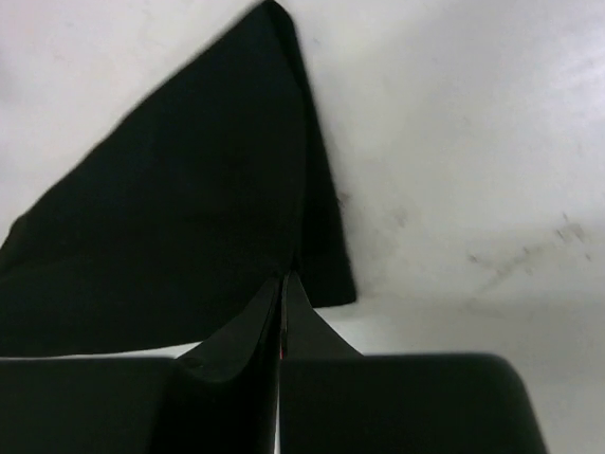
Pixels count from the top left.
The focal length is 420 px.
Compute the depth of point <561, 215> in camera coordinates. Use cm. Around 15 centimetres
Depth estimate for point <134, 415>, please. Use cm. Around 3 centimetres
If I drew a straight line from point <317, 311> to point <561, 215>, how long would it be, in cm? Around 12 centimetres
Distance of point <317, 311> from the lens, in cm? Around 22 centimetres
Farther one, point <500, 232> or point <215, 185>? Point <215, 185>
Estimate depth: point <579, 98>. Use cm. Around 14 centimetres
